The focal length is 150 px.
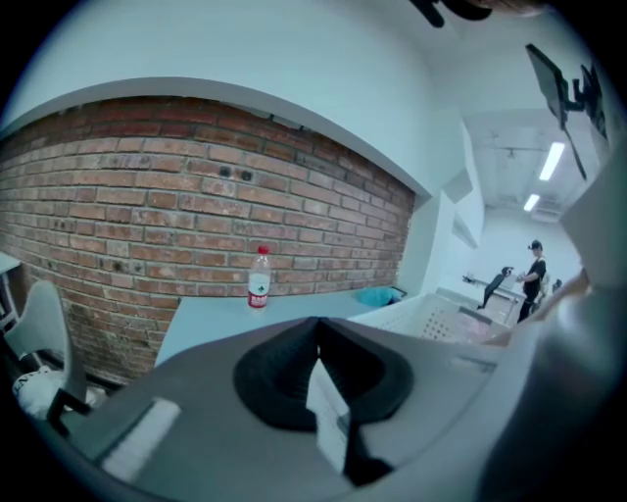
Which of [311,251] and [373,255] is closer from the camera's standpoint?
[311,251]

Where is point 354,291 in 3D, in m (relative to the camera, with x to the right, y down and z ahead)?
(0.214, 0.256, 0.777)

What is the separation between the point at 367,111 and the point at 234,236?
70.7cm

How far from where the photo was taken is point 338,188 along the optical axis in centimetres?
62.3

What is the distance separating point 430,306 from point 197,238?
690mm

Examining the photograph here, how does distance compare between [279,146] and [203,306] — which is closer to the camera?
[203,306]

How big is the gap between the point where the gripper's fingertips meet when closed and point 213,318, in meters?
0.450

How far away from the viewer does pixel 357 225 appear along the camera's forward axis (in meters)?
0.718

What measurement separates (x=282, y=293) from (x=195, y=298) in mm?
337

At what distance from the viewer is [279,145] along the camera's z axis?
1.539 ft

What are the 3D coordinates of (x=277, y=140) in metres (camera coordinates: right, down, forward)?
(-0.136, -0.379, 0.461)

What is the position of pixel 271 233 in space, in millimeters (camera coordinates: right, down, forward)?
(-159, -42, 528)

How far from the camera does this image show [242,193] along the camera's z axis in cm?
45.1

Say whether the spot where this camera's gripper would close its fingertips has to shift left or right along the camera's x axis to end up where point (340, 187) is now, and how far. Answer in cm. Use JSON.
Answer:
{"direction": "right", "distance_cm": 10.4}

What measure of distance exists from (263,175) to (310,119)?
25.0cm

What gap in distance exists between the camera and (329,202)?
617 millimetres

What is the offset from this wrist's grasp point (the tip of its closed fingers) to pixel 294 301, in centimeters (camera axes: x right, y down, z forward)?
(-9.4, 18.0, 47.4)

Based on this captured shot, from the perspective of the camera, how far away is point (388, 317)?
0.216 m

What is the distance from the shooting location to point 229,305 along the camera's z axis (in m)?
0.455

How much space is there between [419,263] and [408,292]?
221mm

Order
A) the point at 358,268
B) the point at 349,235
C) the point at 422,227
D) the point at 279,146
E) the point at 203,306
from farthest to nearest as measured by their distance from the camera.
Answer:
the point at 422,227 > the point at 358,268 > the point at 349,235 > the point at 279,146 > the point at 203,306

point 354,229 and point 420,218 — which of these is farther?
point 420,218

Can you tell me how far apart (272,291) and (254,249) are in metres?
0.193

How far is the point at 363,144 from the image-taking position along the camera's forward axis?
50.0cm

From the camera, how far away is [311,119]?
15.93 inches

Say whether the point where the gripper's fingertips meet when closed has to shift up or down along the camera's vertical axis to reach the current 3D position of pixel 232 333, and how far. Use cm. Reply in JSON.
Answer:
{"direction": "down", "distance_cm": 19.5}

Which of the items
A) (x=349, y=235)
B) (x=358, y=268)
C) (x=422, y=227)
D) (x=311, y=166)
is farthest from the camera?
(x=422, y=227)
